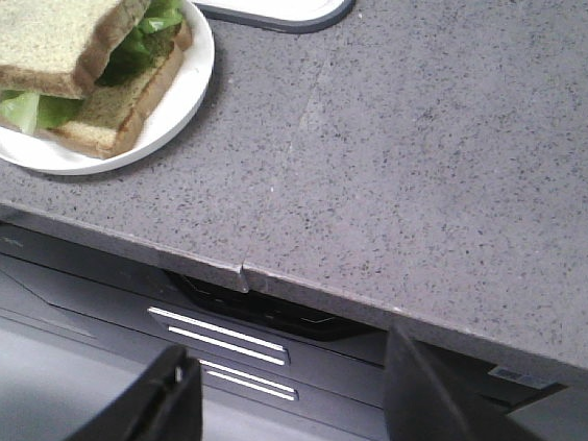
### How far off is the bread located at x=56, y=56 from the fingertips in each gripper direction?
13.7 cm left, 6.4 cm up, 22.6 cm forward.

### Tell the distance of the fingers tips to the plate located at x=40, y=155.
30.5 cm.

